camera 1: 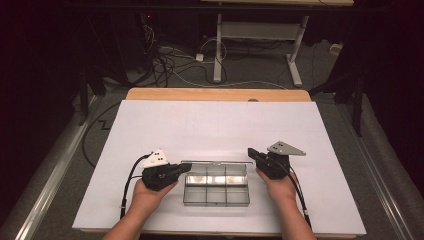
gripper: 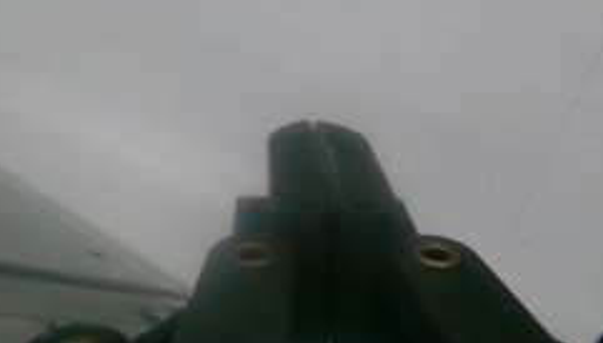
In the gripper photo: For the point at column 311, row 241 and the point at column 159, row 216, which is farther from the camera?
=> the point at column 159, row 216
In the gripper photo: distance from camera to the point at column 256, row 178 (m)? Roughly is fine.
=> About 0.19 m from the camera.
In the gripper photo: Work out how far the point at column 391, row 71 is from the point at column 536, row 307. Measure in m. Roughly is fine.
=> Looks like 0.12 m.
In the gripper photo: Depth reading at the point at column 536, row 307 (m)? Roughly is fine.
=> Its depth is about 0.15 m.
